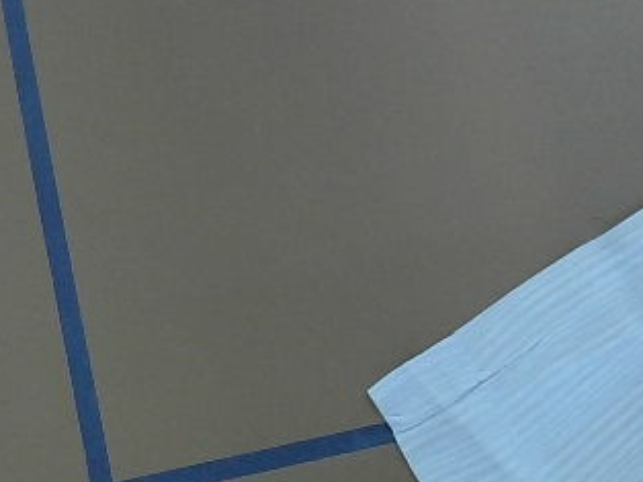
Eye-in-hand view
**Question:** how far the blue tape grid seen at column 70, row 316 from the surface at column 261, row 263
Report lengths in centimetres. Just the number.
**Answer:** 9.2

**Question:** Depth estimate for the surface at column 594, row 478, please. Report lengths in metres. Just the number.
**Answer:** 0.434

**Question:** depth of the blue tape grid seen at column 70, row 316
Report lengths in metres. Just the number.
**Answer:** 0.440

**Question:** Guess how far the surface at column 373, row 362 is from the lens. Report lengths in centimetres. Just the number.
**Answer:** 44.4

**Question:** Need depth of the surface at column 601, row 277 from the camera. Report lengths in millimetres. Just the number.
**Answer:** 463

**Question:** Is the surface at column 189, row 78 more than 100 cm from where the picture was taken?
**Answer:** No

